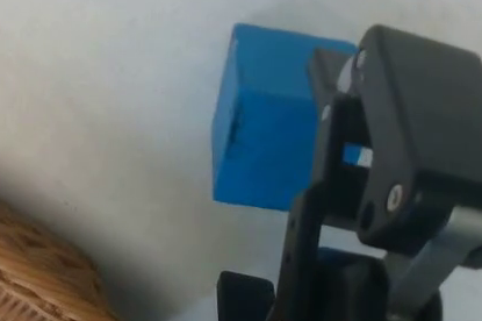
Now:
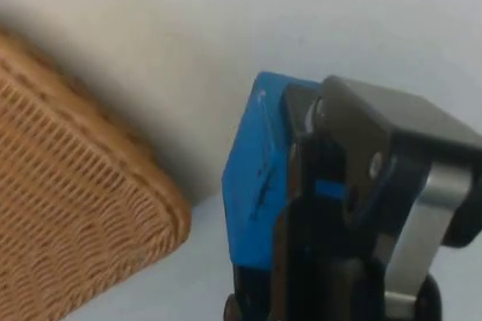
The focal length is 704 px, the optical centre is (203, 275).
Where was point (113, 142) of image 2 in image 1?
[38, 285]
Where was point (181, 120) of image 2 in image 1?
[130, 235]
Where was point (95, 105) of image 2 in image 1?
[19, 228]
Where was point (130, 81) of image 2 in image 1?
[61, 195]
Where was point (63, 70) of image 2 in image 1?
out of view
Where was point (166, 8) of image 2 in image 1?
[98, 108]
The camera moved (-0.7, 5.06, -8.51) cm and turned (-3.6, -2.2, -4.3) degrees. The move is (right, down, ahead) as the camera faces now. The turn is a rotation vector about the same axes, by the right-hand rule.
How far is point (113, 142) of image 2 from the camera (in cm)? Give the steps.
Match in image 1: (38, 285)
Lens distortion: small
Corrected for the turn = (38, 285) rotated by (3.6, 2.2, 4.3) degrees = (67, 230)
Shift in y = 230 - 142 = 88 px
Pixels from centre = 230 - 275 = -45 px
Depth = (focal length * move down - pixels from centre * move ahead) / shift = (704 * 5.06 - (-45) * (-8.51)) / 88 = (3562.24 - 382.95) / 88 = 3179.29 / 88 = 36.1 cm
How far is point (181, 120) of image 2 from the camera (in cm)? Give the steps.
Match in image 1: (130, 235)
Lens distortion: small
Corrected for the turn = (130, 235) rotated by (3.6, 2.2, 4.3) degrees = (162, 186)
Shift in y = 186 - 120 = 66 px
Pixels from centre = 186 - 275 = -89 px
Depth = (focal length * move down - pixels from centre * move ahead) / shift = (704 * 5.06 - (-89) * (-8.51)) / 66 = (3562.24 - 757.39) / 66 = 2804.85 / 66 = 42.5 cm
